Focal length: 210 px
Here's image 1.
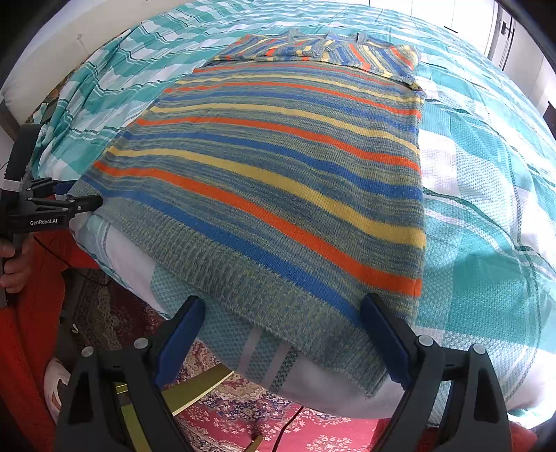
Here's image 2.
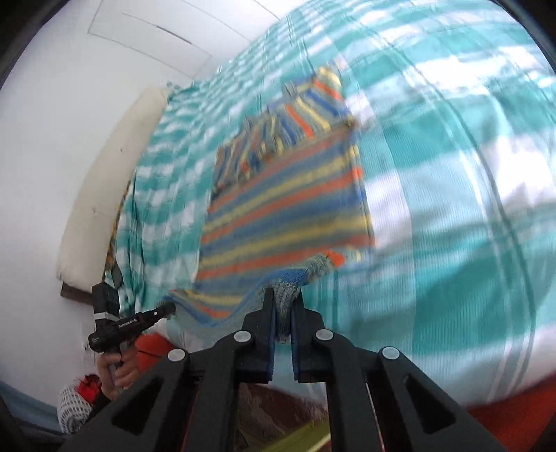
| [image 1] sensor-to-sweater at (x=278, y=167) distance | 13 cm. |
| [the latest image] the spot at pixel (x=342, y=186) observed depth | 20 cm. |
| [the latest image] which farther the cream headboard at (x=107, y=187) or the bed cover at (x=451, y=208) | The cream headboard. |
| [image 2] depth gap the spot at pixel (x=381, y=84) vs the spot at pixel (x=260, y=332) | 11 cm. |
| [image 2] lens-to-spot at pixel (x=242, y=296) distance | 25 cm. |
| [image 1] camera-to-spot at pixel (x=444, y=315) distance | 8 cm. |
